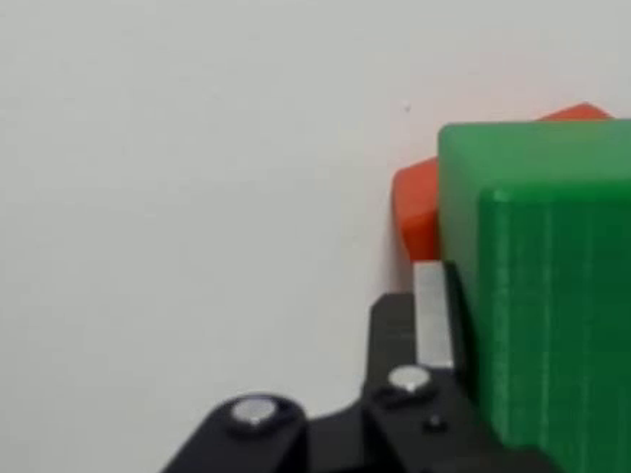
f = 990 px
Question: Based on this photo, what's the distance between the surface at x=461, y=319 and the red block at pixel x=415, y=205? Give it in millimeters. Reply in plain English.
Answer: Somewhere around 55 mm.

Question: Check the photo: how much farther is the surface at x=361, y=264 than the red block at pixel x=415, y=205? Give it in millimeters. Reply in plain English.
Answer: About 33 mm.

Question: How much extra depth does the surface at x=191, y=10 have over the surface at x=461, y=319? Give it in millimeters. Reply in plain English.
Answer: My estimate is 69 mm.

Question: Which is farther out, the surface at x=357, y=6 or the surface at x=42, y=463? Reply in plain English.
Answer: The surface at x=42, y=463.

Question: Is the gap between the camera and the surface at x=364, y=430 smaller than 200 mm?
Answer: Yes.

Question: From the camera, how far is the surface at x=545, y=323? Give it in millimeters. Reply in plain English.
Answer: Its depth is about 141 mm.

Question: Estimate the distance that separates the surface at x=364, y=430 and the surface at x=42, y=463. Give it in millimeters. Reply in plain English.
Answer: About 153 mm, straight-line.

